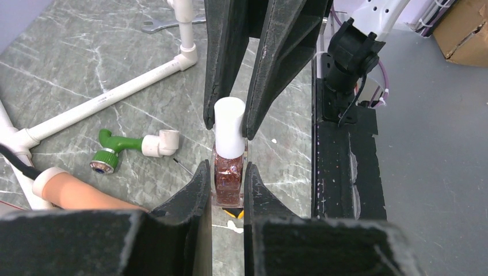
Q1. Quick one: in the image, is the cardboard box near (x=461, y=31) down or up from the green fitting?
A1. Up.

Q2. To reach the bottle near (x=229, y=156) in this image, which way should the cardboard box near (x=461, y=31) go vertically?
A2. Down.

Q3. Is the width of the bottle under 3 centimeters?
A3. Yes.

